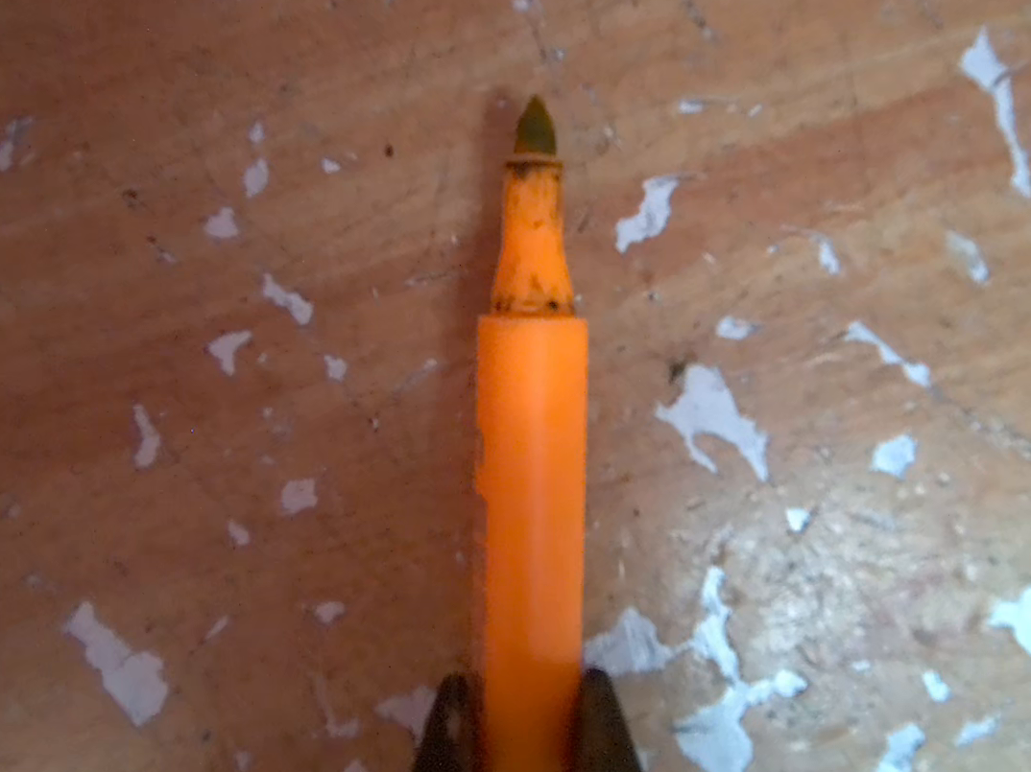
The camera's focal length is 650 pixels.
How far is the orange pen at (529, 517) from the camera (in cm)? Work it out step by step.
Actual size ≈ 1.3 cm
Edges: (484, 517), (583, 519)
Size in pixels = sqrt((583 - 484)^2 + (519 - 517)^2) = 99 px
Depth = focal length * actual size / size in pixels = 650 * 1.3 / 99 = 8.5 cm
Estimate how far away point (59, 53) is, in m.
0.094
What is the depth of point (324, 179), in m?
0.095
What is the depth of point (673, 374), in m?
0.096
